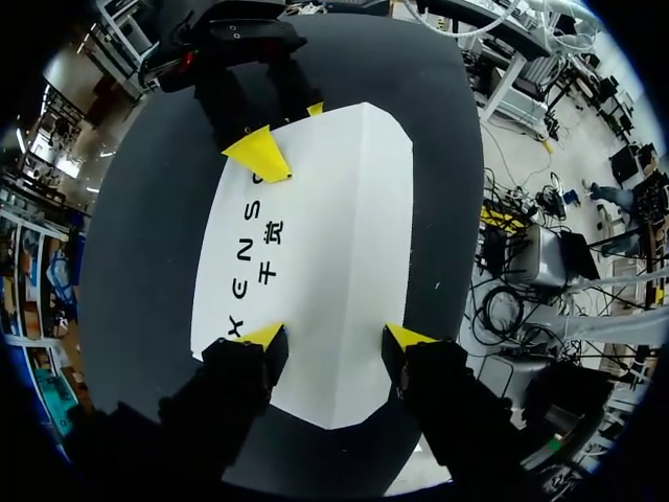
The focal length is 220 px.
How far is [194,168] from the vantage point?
225 millimetres

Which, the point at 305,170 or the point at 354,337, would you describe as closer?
the point at 354,337

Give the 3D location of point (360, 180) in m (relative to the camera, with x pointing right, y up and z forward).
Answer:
(0.012, 0.034, 0.110)

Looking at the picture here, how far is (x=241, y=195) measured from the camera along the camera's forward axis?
0.148 m

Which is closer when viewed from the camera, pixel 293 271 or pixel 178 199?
pixel 293 271

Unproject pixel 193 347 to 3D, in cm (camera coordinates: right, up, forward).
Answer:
(-12.2, -8.7, 14.5)

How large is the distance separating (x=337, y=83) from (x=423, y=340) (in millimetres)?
299

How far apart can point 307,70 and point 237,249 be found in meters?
0.281

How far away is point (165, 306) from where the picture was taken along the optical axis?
7.69 inches

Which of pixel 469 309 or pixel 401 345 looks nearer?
pixel 401 345

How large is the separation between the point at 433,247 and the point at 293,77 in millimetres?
184

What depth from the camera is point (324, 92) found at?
23.2 cm

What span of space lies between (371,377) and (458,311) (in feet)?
0.376

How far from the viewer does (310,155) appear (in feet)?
0.417

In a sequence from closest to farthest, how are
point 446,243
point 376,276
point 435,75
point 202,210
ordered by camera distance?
point 376,276, point 446,243, point 202,210, point 435,75

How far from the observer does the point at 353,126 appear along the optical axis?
0.117 m

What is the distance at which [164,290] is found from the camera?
0.199 meters

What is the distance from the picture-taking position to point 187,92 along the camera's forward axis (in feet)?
0.890

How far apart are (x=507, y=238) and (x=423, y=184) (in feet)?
3.027

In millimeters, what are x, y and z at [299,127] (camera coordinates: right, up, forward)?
(-26, 84, 138)

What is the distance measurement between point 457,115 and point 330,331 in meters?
0.286

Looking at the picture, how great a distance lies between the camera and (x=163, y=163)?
23.7 cm

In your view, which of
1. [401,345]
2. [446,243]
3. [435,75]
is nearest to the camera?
[401,345]
